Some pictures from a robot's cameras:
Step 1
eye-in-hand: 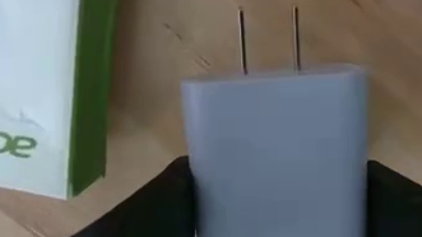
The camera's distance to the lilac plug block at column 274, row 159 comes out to 9.1 cm.
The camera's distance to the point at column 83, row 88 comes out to 9.6 cm.
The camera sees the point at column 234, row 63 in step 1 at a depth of 11.5 cm.
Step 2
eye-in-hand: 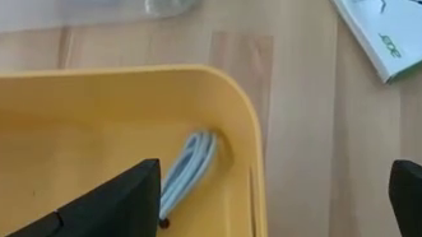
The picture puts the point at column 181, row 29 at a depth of 29.1 cm.
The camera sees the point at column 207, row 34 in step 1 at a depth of 11.4 cm.
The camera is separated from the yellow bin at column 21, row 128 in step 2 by 27.1 cm.
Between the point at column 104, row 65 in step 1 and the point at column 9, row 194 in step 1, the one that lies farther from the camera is the point at column 9, row 194 in step 1.
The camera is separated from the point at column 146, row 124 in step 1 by 11.9 cm.
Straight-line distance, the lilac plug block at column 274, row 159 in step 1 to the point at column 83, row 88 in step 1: 4.6 cm.
